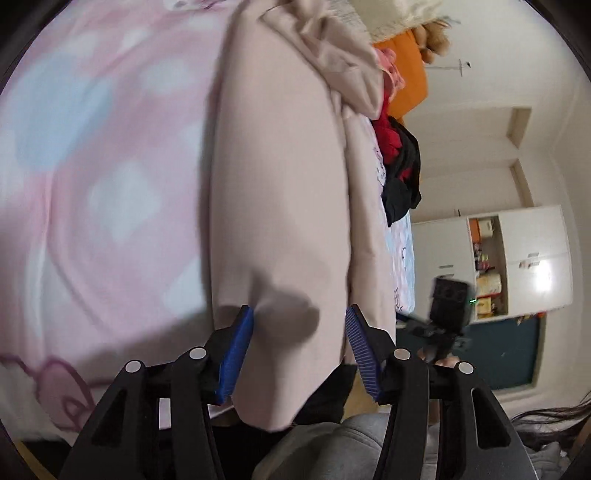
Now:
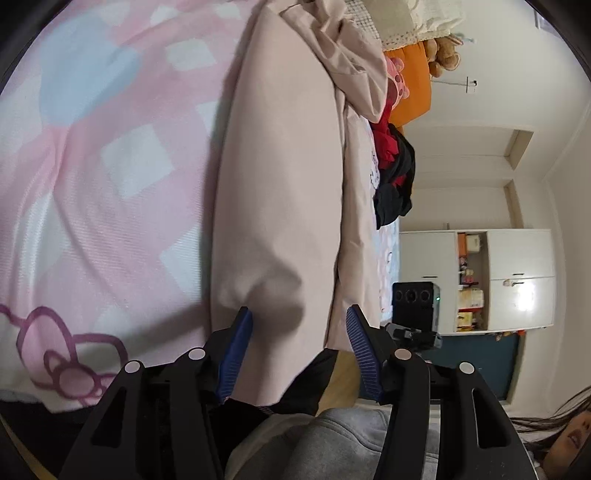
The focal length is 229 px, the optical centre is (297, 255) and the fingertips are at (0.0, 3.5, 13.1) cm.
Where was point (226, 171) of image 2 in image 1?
[217, 199]
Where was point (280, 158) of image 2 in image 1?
[272, 176]
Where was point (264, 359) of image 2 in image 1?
[274, 380]
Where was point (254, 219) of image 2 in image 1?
[251, 252]
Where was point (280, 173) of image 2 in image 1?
[273, 192]
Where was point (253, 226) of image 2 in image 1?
[250, 259]
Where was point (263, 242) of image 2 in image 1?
[263, 271]
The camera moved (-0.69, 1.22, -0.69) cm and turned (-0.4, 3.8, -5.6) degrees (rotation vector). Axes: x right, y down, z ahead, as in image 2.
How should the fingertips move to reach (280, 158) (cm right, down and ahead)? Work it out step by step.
Match in image 1: (272, 176)
Lens distortion: too large to triangulate
Depth ≈ 13.9 cm
Right of the camera ≈ -1.1 cm
Down from the camera ≈ -6.3 cm
Offset = (right, down, depth) - fingertips = (-1.1, -6.3, 13.9) - (0.0, 3.5, 13.1) = (-1.1, -9.8, 0.8) cm
Between the fingers? no
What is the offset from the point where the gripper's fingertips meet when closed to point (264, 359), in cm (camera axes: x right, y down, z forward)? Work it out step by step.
Match in image 1: (274, 380)
Lens distortion: too large to triangulate
Depth ≈ 12.8 cm
Right of the camera ≈ -2.0 cm
Down from the camera ≈ 6.3 cm
Offset = (right, down, depth) - fingertips = (-2.0, 6.3, 12.8) - (0.0, 3.5, 13.1) = (-2.0, 2.8, -0.3) cm
Between the fingers? no
